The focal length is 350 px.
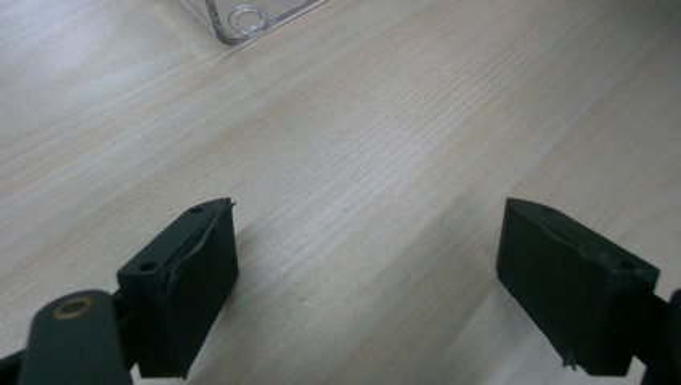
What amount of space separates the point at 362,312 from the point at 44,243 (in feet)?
0.33

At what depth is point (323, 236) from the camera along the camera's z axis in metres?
0.12

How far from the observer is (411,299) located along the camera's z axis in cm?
10.9

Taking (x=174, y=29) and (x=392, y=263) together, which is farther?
(x=174, y=29)

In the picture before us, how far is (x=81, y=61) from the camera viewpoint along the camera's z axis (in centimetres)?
13.7

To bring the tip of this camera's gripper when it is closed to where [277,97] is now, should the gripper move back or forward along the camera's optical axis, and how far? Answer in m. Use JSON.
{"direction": "forward", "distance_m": 0.023}

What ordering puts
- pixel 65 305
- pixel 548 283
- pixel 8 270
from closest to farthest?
1. pixel 65 305
2. pixel 548 283
3. pixel 8 270

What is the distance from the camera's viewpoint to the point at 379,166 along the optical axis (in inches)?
5.01

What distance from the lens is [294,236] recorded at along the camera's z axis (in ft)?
0.38

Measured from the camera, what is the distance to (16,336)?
0.308 feet

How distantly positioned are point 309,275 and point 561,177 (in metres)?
0.10

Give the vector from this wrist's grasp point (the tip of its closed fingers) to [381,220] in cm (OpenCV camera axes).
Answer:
(0.4, 0.2, 0.5)

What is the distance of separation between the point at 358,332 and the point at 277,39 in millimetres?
121

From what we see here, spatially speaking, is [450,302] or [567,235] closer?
[567,235]

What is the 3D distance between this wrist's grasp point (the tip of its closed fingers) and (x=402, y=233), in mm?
13

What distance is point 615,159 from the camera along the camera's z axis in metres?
0.14

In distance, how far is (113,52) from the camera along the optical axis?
0.460ft

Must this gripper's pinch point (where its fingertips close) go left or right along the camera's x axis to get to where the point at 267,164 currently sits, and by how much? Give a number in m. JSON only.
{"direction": "left", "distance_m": 0.036}

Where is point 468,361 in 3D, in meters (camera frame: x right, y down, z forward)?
(0.038, 0.050, 0.103)

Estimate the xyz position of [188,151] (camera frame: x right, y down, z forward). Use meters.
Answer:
(-0.054, -0.015, 0.124)

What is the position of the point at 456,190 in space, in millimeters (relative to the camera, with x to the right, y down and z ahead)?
(42, -1, 126)

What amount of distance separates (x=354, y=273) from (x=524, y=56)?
0.13 m

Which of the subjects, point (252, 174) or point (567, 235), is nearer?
point (567, 235)

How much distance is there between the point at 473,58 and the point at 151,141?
0.14 meters

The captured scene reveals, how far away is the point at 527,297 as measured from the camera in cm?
8.5

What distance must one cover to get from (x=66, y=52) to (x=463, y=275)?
173 millimetres

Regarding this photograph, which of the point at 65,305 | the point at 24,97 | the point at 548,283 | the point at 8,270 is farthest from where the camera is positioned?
the point at 24,97
